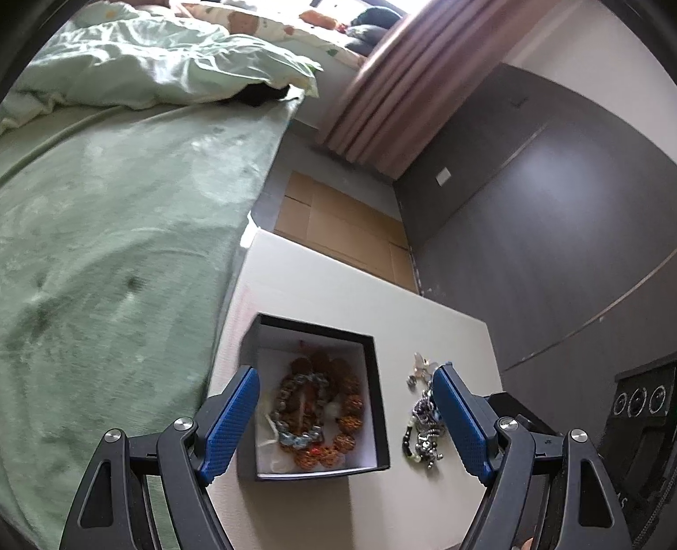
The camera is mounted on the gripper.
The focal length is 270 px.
the spot at pixel (x=381, y=381) camera depth: 28cm
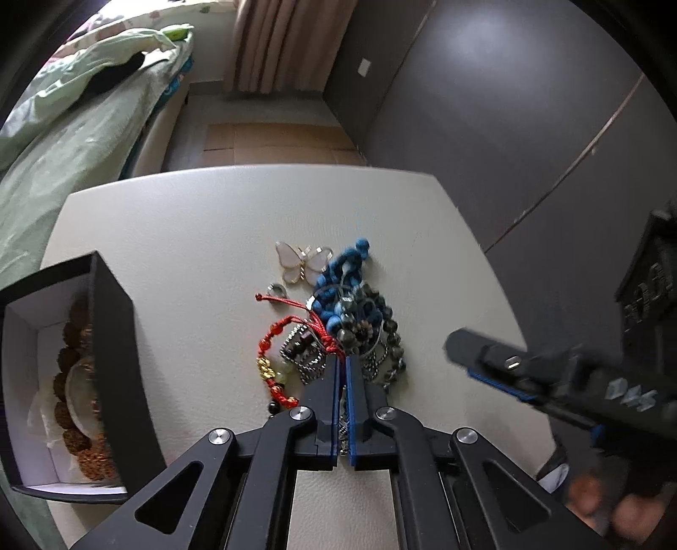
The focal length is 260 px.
the spot at pixel (x=407, y=221) camera depth: 24cm
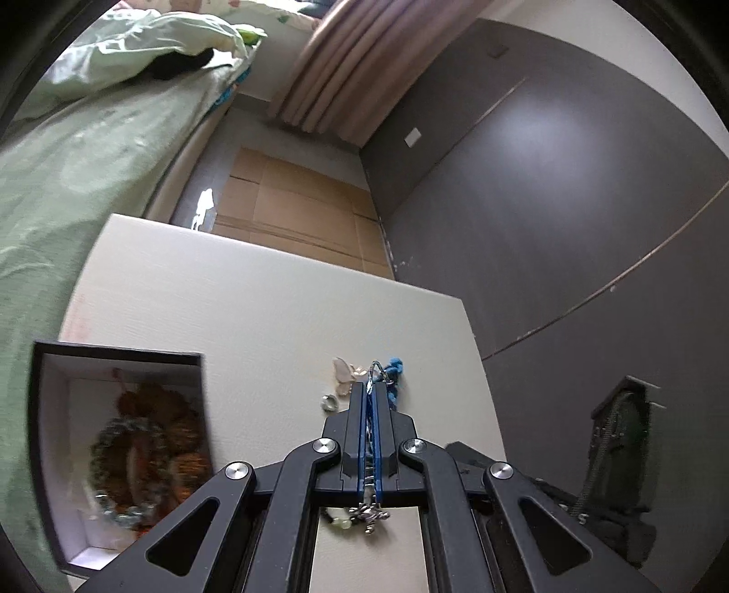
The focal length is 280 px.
the spot at pixel (x=570, y=232) camera depth: 52cm
